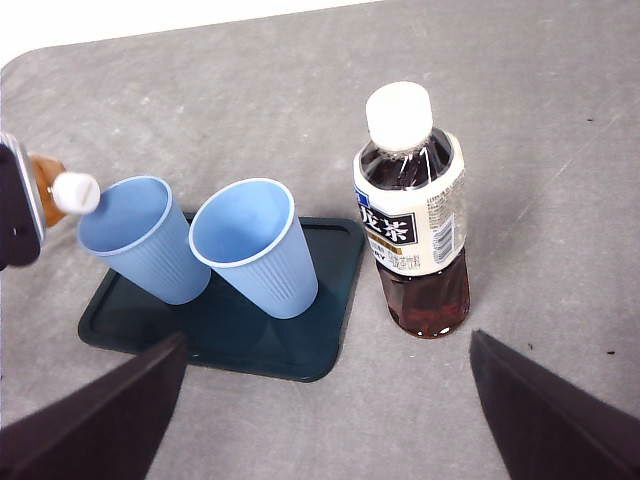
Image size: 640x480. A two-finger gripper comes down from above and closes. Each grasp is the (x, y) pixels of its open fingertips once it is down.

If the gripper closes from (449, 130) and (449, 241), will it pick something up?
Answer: No

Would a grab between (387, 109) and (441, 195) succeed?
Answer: Yes

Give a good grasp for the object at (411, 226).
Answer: [[331, 166], [482, 138]]

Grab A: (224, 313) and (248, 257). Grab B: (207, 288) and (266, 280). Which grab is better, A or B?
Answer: A

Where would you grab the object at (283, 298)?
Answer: [[201, 266], [312, 246]]

